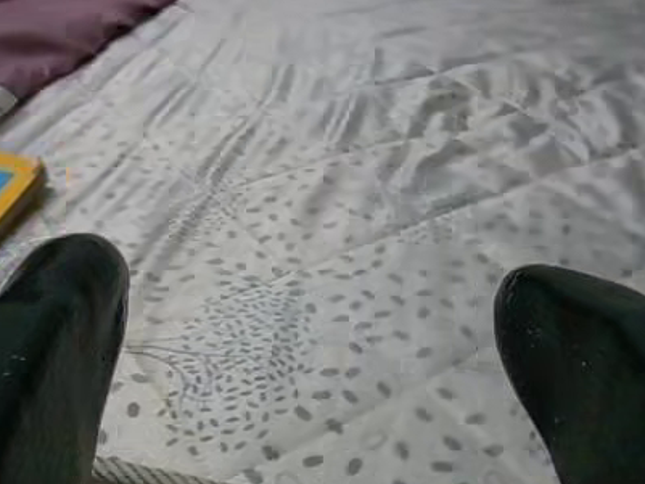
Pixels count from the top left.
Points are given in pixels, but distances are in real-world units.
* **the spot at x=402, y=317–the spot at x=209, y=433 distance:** 4.5 inches
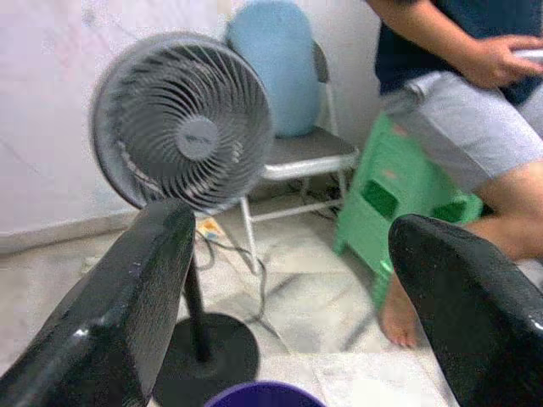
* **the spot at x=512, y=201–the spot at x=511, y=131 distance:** 5.4 inches
